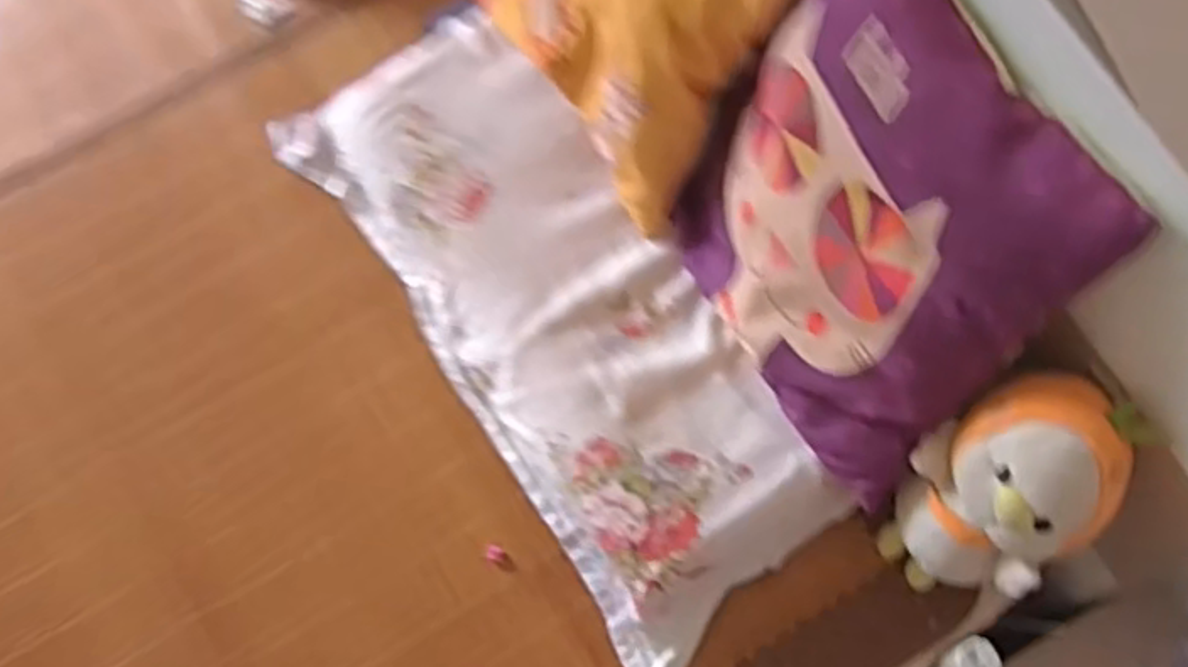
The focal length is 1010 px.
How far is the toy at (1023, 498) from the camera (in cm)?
83.6
